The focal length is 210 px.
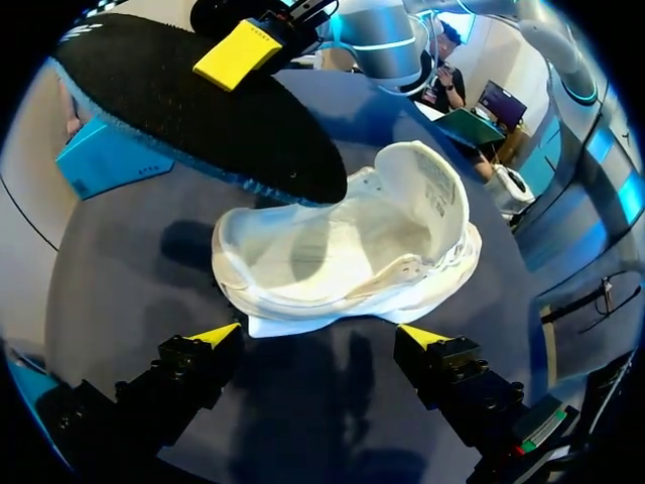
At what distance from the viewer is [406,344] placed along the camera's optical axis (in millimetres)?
94

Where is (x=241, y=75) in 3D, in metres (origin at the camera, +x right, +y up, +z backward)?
(-0.032, 0.070, -0.061)

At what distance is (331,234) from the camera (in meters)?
0.193

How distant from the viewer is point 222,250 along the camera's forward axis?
107 millimetres

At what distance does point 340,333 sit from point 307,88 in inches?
25.52

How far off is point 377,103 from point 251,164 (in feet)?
2.018

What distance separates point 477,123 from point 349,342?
1037mm

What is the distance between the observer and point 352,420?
155mm

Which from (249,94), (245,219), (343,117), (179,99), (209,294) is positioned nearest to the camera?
(179,99)

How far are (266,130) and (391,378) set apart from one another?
0.228 meters

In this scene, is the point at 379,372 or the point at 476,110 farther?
the point at 476,110

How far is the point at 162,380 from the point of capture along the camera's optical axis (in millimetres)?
40

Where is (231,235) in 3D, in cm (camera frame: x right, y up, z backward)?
(-4.9, 0.6, -11.0)

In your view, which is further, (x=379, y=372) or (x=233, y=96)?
(x=379, y=372)

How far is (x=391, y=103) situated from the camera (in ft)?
1.708

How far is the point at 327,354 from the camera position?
0.618 feet

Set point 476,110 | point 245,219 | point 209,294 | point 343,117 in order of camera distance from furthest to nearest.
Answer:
point 476,110, point 343,117, point 209,294, point 245,219

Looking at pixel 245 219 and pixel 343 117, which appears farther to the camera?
pixel 343 117

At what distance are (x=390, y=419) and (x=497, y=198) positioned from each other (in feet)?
5.307

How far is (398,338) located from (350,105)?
0.555m

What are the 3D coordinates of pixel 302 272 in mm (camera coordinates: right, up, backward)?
(-16, -23, -191)

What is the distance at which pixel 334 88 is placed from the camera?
0.533m

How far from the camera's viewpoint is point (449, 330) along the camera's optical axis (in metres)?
0.207
